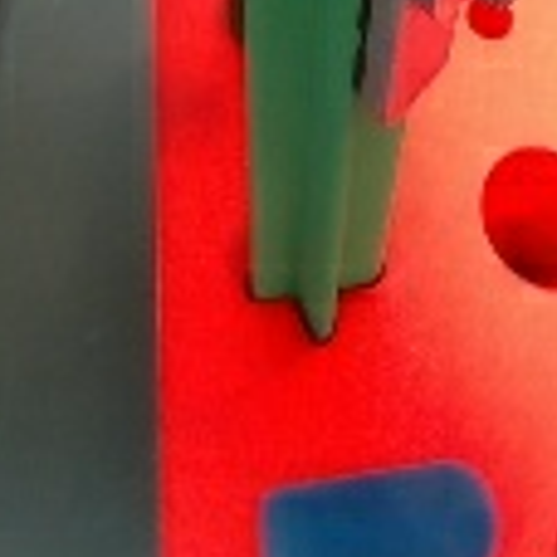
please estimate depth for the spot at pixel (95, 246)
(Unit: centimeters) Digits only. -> 26.2
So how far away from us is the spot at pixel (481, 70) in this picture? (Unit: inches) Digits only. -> 8.9
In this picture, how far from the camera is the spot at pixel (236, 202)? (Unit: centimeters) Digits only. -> 20.8
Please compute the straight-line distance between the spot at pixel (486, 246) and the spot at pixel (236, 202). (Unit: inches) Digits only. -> 2.6
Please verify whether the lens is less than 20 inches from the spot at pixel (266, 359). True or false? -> true
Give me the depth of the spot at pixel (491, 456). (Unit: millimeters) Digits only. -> 183
